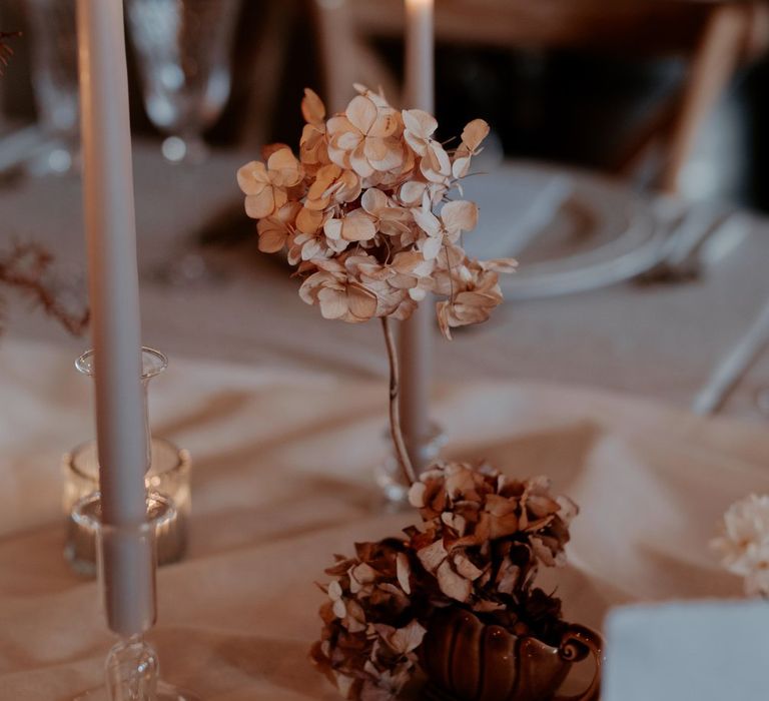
How far into the scene is the dried flower arrangement in bowl at (468, 512), counting from the camera? (in m)
Answer:
approximately 1.02 metres
How far does the blurred white plate at (561, 228) sit from the silver fork at (690, 242)? (in m)
Answer:
approximately 0.13 metres
Camera distance of the blurred white plate? (in m)
Answer:
approximately 1.77 metres
What is the depth value of the silver fork at (690, 242)? (in m)
Answer:
approximately 1.76 metres
Which of the blush dried flower at (375, 220) and point (247, 361) is at the greater distance from the camera?
Answer:
point (247, 361)
point (349, 590) further than 2.3 metres from cam
Answer:
no
